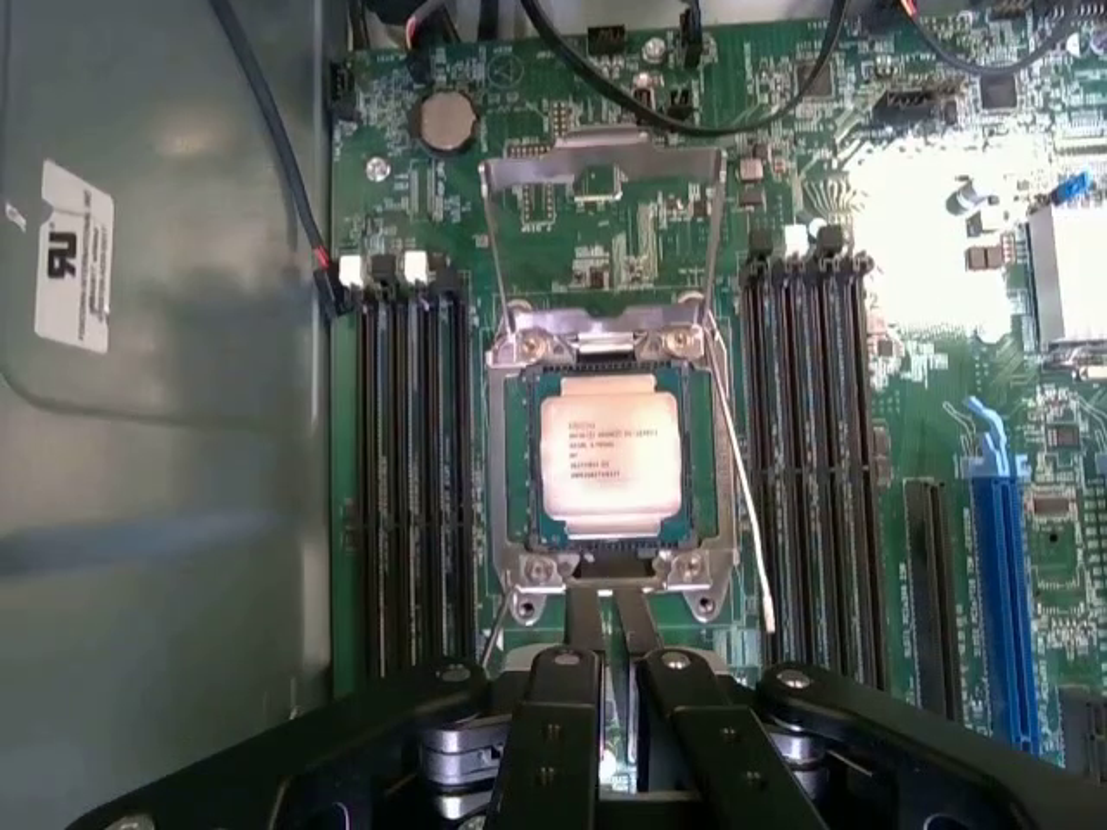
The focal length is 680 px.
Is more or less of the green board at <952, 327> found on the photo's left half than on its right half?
Less
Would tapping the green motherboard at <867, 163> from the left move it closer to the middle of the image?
No
